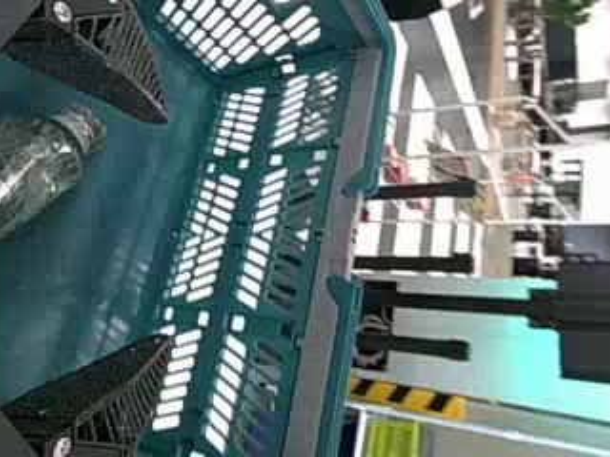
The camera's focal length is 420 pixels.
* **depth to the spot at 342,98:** 0.42 meters
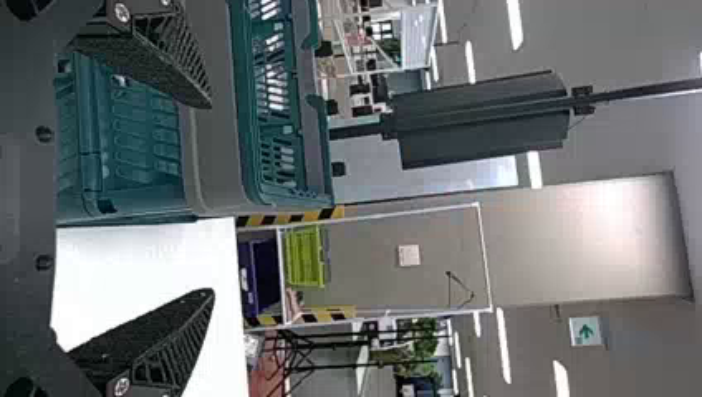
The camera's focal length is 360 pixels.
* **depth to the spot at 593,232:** 2.05 meters
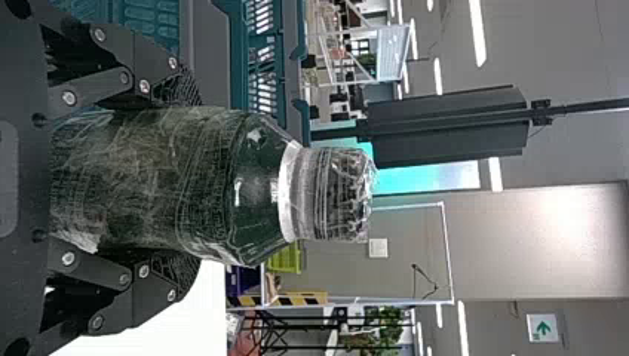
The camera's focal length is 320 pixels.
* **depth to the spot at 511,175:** 3.20 meters
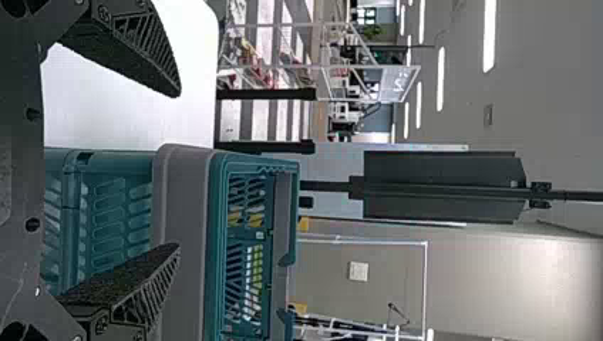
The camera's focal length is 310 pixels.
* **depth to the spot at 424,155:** 1.48 meters
